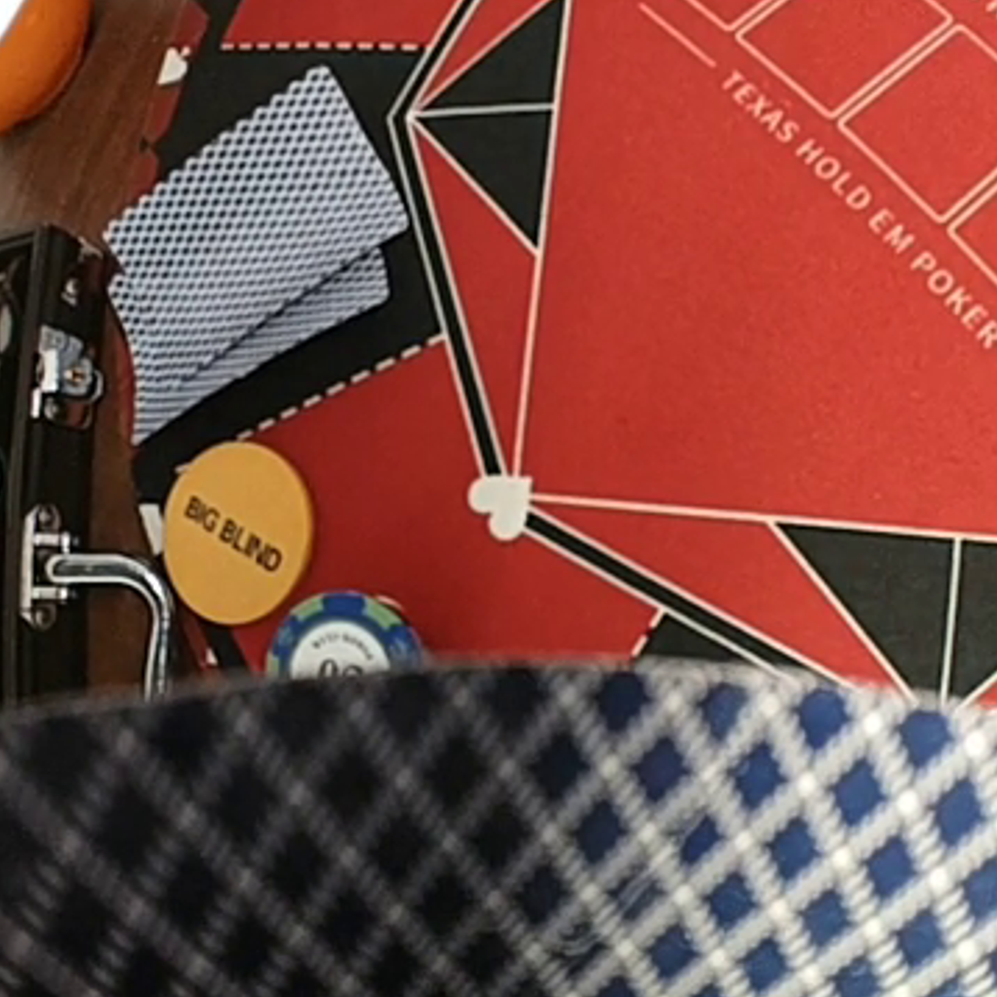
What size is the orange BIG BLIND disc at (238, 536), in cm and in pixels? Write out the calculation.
Real span ≈ 4.7 cm
Endpoints: (238, 444), (238, 622)
Apparent span = 622 - 444 = 178 px
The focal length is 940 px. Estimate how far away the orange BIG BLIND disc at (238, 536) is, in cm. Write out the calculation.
Distance from the camera = focal length * real span / apparent span = 940 * 4.7 / 178 = 24.8 cm
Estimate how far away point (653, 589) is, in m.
0.209
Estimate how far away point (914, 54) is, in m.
0.202
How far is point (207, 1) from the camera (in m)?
0.271
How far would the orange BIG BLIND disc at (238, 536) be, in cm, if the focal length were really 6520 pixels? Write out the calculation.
Distance from the camera = focal length * real span / apparent span = 6520 * 4.7 / 178 = 172.2 cm
